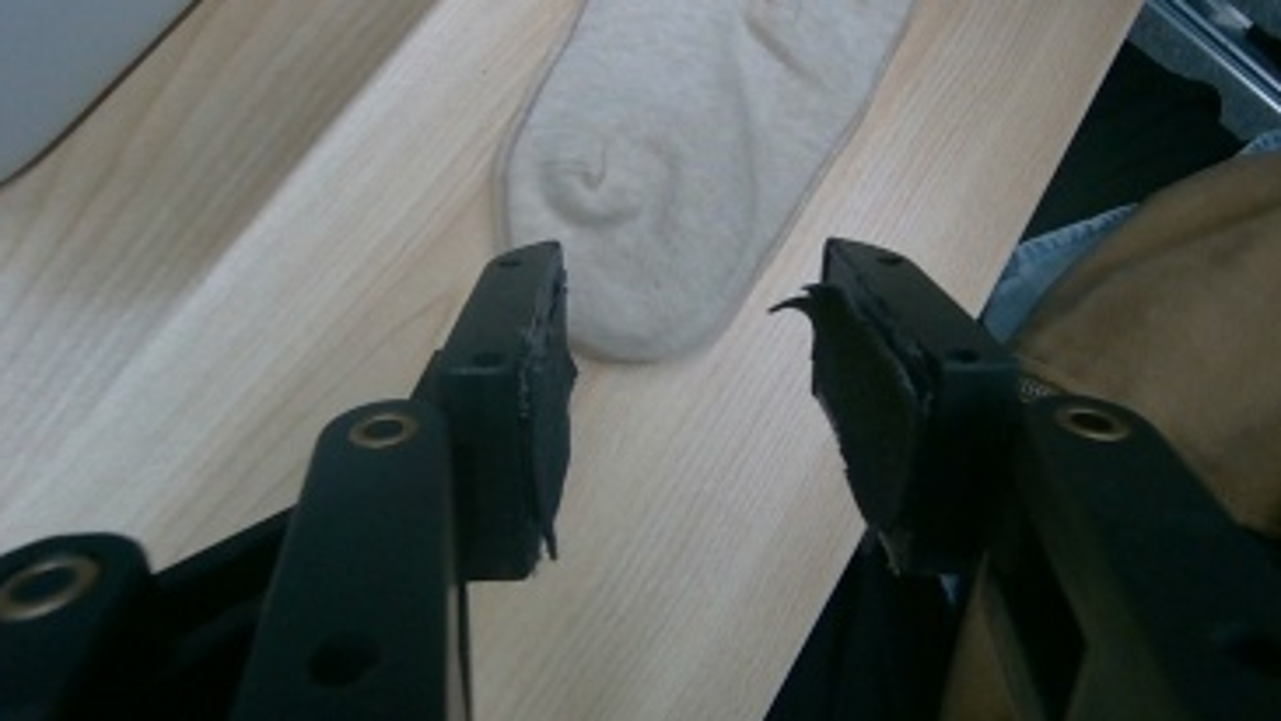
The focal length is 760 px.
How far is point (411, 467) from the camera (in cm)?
7.0
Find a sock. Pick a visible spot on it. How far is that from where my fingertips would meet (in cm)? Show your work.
Where the fingertips would meet: pixel (705, 369), depth ~ 11.4 cm
Sock: pixel (705, 92), depth ~ 21.3 cm
Forward = object depth - fingertip depth = 21.3 - 11.4 = 9.9 cm
Right of the fingertips ~ 0.8 cm
Down from the fingertips ~ -7.1 cm
Straight-line distance = sqrt(forward**2 + right**2 + down**2) = sqrt(9.9**2 + 0.8**2 + (-7.1)**2) = 12.2 cm
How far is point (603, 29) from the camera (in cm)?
21.0
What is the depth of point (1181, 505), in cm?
6.4
